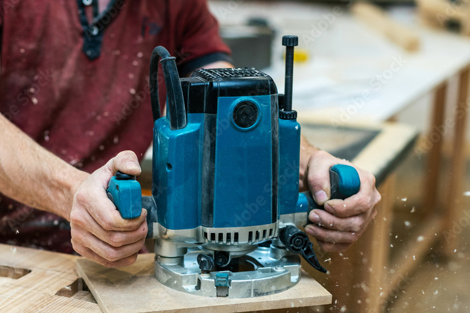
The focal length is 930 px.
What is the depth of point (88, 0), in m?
1.489
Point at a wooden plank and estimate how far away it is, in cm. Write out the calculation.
Pixel: (170, 302)
Edges: (89, 289), (329, 302)
Apparent span = √((329 - 89)² + (302 - 289)²) = 240 px
Real span ≈ 30.5 cm
Depth = focal length × real span / apparent span = 930 × 30.5 / 240 = 118.2 cm
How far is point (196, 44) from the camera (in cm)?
163.6
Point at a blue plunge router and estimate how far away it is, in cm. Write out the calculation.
Pixel: (225, 183)
Edges: (215, 69), (237, 296)
Apparent span = √((237 - 215)² + (296 - 69)²) = 228 px
Real span ≈ 28.2 cm
Depth = focal length × real span / apparent span = 930 × 28.2 / 228 = 115.0 cm
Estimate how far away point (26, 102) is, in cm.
152.1
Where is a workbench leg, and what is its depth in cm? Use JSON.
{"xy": [376, 277], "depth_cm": 204.2}
